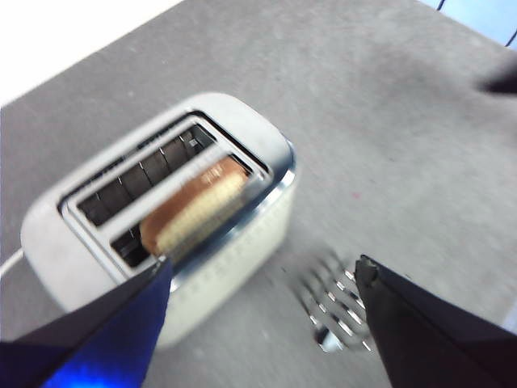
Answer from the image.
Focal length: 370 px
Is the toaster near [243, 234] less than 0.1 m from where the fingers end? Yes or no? No.
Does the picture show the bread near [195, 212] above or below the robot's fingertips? Above.
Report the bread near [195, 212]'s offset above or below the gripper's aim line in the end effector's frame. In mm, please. 49 down
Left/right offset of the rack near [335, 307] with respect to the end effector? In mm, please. 91 to the right
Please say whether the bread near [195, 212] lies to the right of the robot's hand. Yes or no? No.
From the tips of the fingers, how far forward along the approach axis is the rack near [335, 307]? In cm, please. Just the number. 27.6
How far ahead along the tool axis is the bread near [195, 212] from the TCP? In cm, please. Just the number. 16.5
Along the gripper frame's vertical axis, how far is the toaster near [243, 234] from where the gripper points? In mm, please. 81 down
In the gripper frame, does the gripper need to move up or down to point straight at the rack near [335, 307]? down
